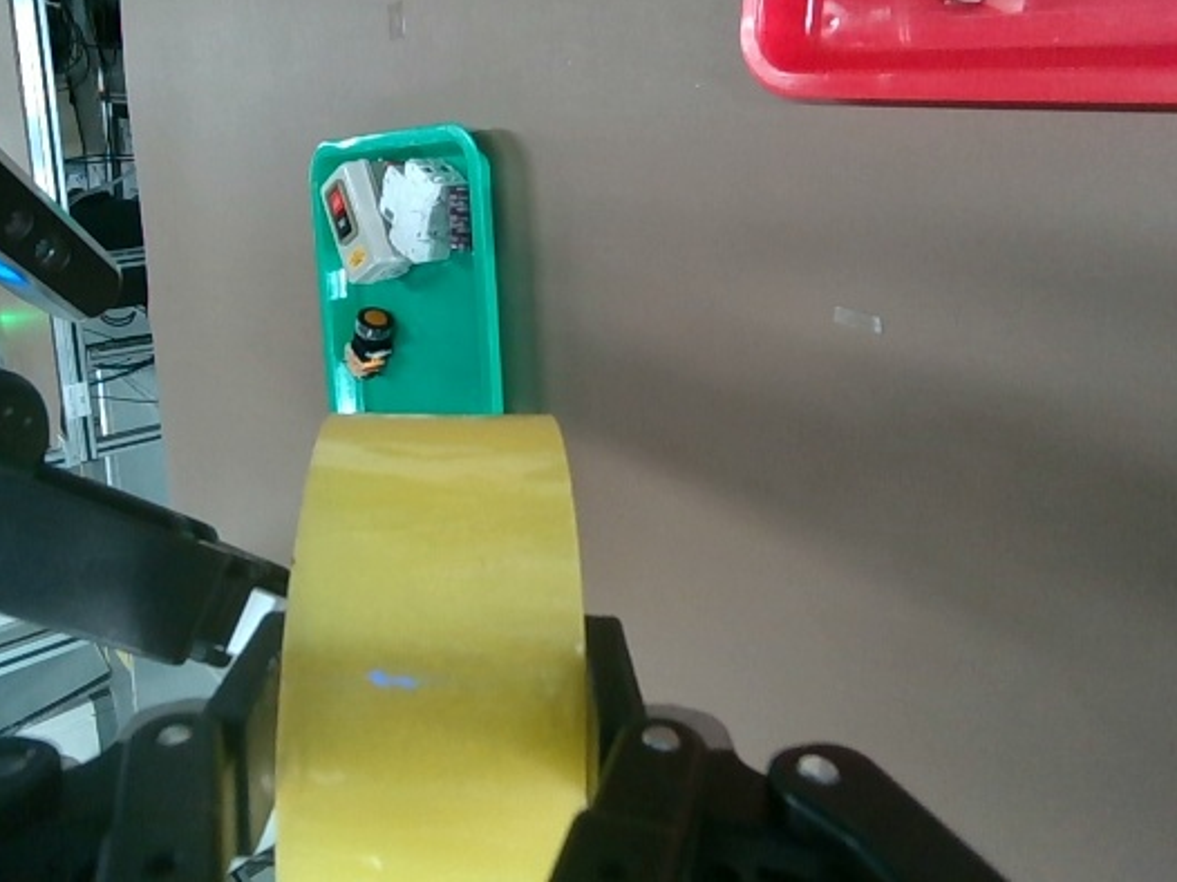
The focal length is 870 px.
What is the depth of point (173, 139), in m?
1.17
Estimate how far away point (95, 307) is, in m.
0.31
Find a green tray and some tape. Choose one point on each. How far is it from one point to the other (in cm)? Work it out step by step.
Green tray: at (441, 372), depth ≈ 78.3 cm
Tape: at (432, 764), depth ≈ 13.3 cm
Gap across the image ≈ 6.2 cm
Depth gap = 78.3 − 13.3 = 65.0 cm
Total distance = √(gap across the image² + depth gap²) = √(6.2² + 65.0²) = 65.3 cm
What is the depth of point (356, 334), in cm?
82.3
